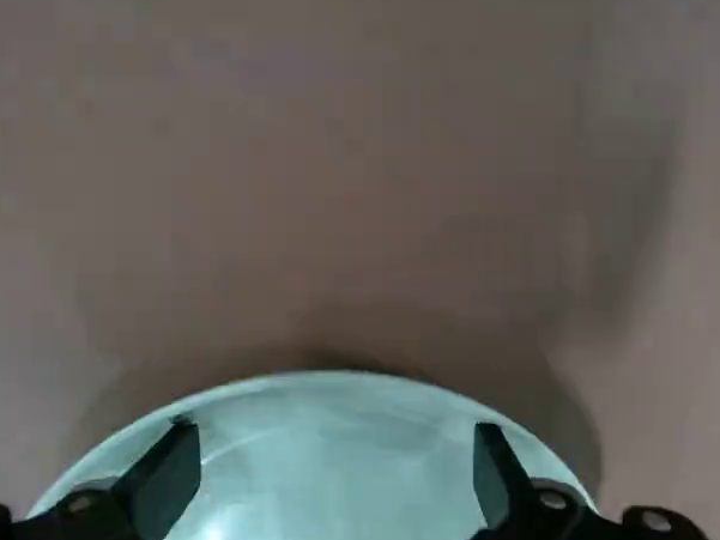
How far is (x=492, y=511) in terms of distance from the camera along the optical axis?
11.5 cm

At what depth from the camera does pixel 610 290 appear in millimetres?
144

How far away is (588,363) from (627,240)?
0.044m

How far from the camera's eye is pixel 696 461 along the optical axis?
0.574 feet

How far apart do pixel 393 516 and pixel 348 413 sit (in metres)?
0.045

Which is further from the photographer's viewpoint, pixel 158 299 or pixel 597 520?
pixel 158 299

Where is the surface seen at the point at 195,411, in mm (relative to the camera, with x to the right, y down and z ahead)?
(-49, 42, 138)

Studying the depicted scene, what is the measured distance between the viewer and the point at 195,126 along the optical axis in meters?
0.115

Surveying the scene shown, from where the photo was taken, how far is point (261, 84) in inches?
4.45

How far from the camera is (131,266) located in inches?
5.02

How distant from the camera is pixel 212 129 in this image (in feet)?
0.380

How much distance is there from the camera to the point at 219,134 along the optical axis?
11.6cm

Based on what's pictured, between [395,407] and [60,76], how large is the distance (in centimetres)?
12.5

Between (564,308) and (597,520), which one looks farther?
(564,308)

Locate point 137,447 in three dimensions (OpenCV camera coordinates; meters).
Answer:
(-0.067, 0.054, 0.140)

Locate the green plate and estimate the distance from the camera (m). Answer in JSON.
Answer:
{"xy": [328, 463], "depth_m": 0.152}

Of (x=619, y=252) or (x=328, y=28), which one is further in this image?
(x=619, y=252)

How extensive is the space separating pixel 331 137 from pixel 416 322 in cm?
6.0
